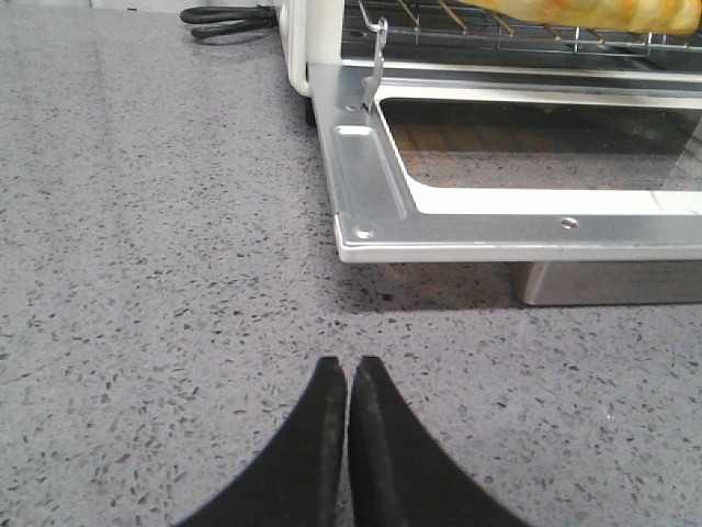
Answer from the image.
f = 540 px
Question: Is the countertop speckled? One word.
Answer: Yes

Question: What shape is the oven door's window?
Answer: The window is rectangular with rounded corners.

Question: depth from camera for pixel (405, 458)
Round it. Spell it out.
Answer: seven centimetres

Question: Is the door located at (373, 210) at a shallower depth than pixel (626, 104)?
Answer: yes

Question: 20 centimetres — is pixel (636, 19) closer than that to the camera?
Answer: no

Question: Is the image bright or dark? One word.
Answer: Bright

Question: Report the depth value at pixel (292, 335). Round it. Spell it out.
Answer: nineteen centimetres

